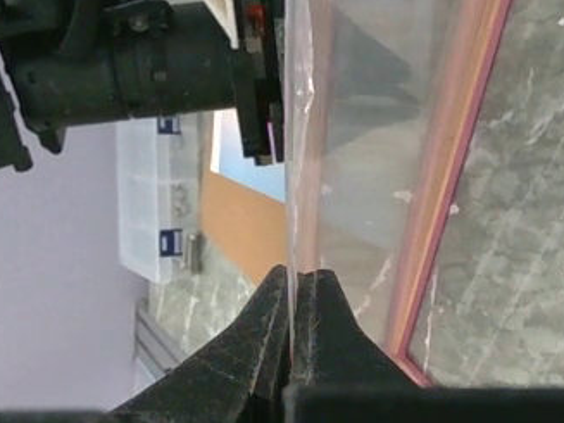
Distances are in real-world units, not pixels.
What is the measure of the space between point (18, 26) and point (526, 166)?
0.829 ft

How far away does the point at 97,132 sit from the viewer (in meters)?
0.861

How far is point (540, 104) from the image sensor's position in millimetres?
359

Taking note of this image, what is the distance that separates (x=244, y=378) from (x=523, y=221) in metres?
0.312

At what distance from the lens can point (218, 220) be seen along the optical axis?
71.3 centimetres

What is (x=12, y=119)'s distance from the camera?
361 mm

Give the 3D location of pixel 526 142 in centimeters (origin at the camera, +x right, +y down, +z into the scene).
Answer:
(12.4, -3.5, 36.9)

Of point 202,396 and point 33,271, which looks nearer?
point 202,396

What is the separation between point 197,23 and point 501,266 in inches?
7.84

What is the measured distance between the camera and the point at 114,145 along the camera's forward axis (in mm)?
875

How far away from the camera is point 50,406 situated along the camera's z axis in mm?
923

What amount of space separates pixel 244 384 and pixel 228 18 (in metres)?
0.268

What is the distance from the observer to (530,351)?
1.228 feet

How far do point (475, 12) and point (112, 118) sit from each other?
197mm

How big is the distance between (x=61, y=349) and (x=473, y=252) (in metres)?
0.638

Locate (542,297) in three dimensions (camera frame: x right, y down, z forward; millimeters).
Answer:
(130, 43, 366)

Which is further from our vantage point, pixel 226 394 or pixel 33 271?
pixel 33 271

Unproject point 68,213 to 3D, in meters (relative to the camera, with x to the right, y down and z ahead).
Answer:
(-0.242, 0.001, 0.870)

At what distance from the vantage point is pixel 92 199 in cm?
87.9

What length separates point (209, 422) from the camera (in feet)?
0.246

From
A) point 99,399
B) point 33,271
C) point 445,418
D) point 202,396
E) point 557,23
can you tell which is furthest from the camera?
point 99,399

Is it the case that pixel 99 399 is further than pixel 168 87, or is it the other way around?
pixel 99 399

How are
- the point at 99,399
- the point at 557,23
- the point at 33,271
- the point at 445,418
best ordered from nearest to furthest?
the point at 445,418 < the point at 557,23 < the point at 33,271 < the point at 99,399
